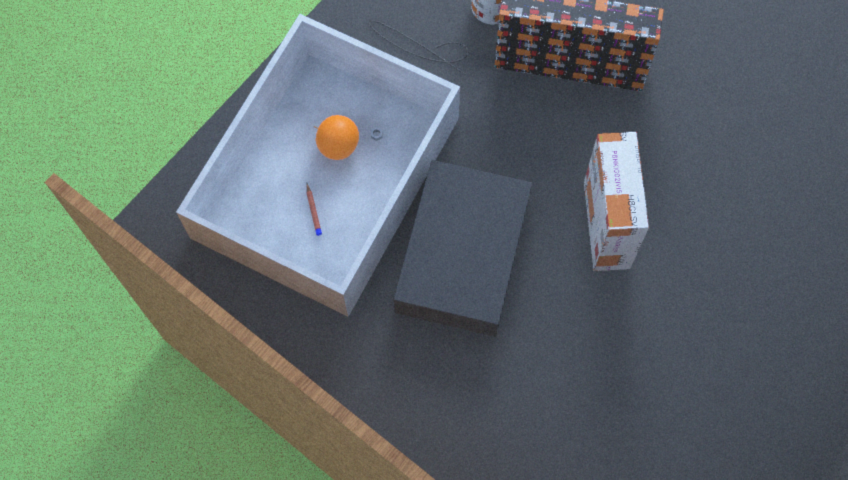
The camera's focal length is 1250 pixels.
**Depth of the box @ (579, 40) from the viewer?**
2.05 meters

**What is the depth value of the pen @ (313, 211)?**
2.09 meters

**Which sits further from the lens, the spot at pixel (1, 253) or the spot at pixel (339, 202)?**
the spot at pixel (1, 253)

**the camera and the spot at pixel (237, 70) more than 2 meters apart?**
yes

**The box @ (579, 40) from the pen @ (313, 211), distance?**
0.52 meters

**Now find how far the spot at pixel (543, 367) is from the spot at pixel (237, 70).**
1.24 meters

